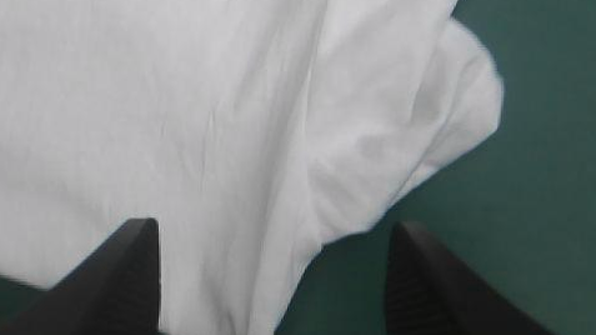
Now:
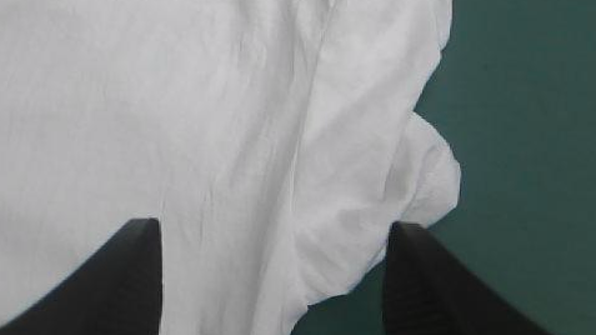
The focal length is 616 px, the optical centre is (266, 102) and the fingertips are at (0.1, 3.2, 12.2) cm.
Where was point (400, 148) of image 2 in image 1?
[433, 61]
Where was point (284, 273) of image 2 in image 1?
[295, 208]
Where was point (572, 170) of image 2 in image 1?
out of view
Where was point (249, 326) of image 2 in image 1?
[255, 269]
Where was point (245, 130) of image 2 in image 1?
[252, 44]
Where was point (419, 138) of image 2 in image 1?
[456, 48]
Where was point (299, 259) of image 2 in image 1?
[312, 192]
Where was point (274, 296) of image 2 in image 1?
[283, 234]
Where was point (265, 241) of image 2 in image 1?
[274, 173]
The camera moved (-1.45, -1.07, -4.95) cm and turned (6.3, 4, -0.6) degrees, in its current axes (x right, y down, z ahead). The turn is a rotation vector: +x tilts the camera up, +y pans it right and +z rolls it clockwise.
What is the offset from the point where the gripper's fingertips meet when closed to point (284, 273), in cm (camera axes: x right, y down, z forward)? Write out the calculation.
Same point in image 1: (295, 208)
Lens distortion: small
With the camera's turn undone = (295, 208) rotated by (-6.3, -4, 0.6) degrees = (251, 279)
Disparity in x = 251 - 284 = -33 px
Pixels from centre = 251 - 266 = -15 px
Depth = (focal length * move right - pixels from centre * move ahead) / disparity = (616 * (-1.45) - (-15) * (-4.95)) / (-33) = (-893.2 - 74.25) / (-33) = -967.45 / (-33) = 29.3 cm
Right of the camera = (x - centre x) * depth / focal length = (284 - 266) * 29.3 / 616 = 0.9 cm
Down from the camera = (y - centre y) * depth / focal length = (273 - 102) * 29.3 / 616 = 8.1 cm
From the fingertips = (right, down, depth) - fingertips = (0.9, 8.1, 29.3) - (0.1, 3.2, 12.2) = (0.8, 4.9, 17.1) cm
Would closing now pinch that exact spot? no
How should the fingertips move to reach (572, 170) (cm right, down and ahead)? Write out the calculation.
Same point in image 1: out of view, so can't triangulate
Depth ~ 30.1 cm
Right of the camera ~ 14.8 cm
Down from the camera ~ 3.3 cm
From the fingertips = (right, down, depth) - fingertips = (14.8, 3.3, 30.1) - (0.1, 3.2, 12.2) = (14.7, 0.1, 17.9) cm
Would closing now pinch that exact spot? no
